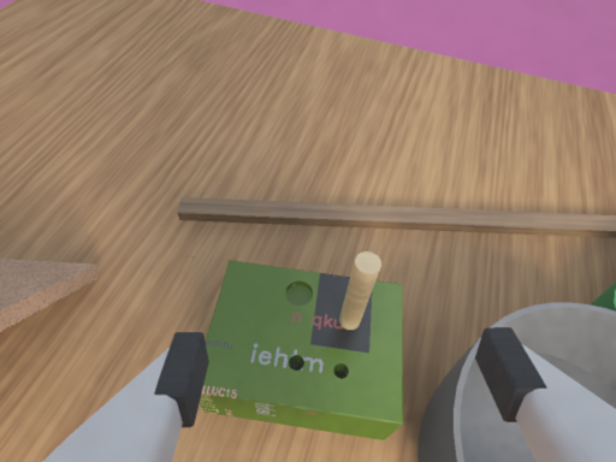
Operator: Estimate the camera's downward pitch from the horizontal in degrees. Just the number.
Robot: 54
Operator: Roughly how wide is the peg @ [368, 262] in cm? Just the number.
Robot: 0.9
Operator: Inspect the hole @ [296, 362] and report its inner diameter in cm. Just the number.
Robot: 0.6
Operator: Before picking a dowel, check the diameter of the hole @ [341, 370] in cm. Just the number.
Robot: 0.6
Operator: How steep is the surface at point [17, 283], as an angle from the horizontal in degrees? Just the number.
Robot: 45
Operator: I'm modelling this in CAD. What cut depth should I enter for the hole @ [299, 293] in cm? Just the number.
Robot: 0.4
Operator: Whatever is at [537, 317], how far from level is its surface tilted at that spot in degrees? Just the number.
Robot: 89
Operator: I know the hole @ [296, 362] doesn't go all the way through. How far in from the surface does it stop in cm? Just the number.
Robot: 1.1
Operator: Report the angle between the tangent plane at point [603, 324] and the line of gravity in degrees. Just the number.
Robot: 1
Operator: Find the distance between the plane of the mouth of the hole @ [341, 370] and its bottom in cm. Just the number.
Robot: 1.1
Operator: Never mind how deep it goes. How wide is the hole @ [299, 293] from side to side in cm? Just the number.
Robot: 1.2
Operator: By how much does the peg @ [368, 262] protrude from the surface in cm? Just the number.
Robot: 4.7
